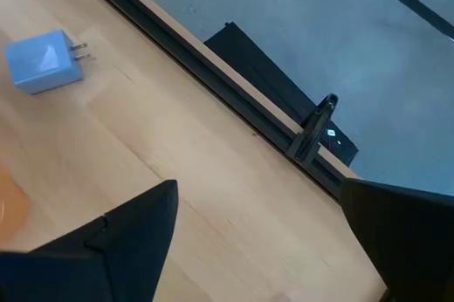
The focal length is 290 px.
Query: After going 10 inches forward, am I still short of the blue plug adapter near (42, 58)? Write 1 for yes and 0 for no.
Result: 0
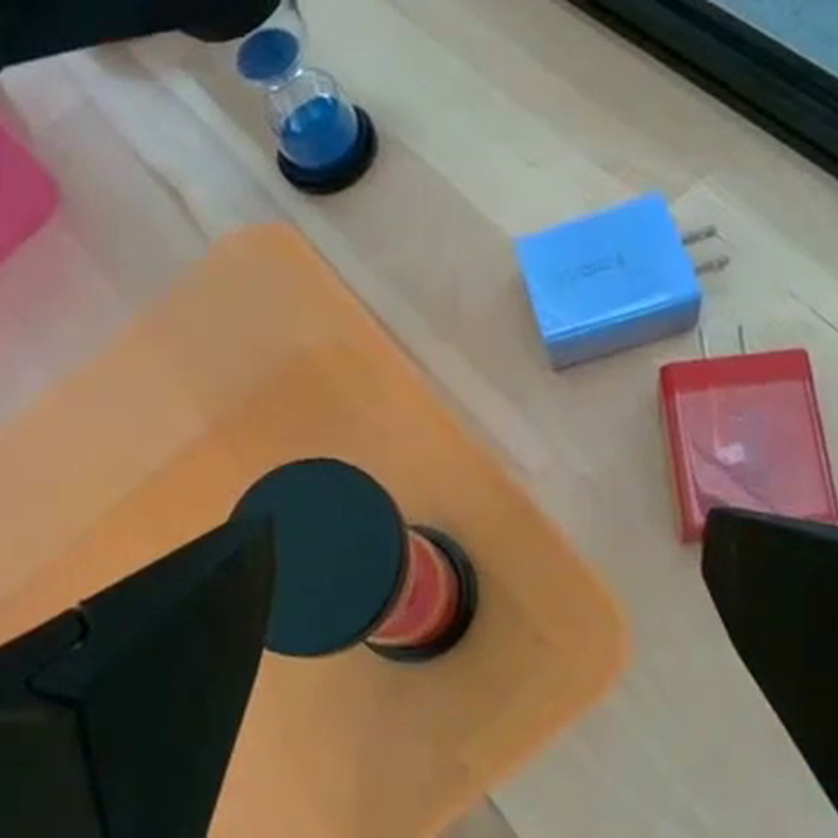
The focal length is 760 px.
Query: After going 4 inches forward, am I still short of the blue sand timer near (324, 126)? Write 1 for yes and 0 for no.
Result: 1
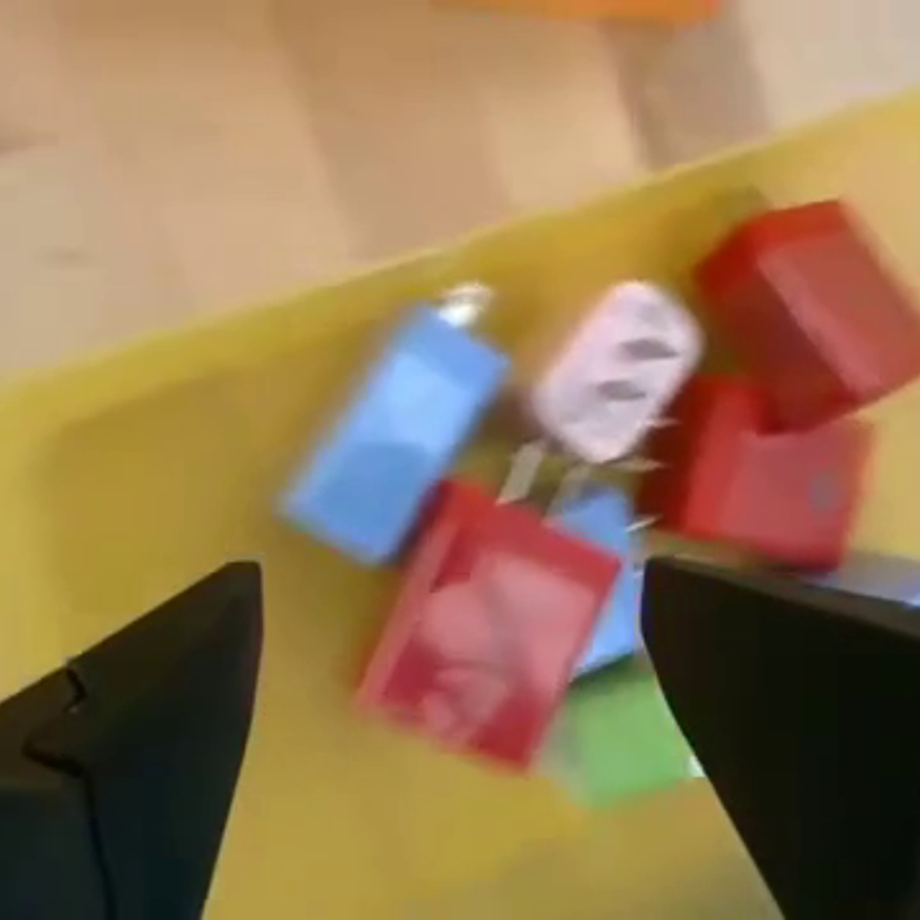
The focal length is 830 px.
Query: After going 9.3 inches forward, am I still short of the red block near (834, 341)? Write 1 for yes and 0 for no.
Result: 0
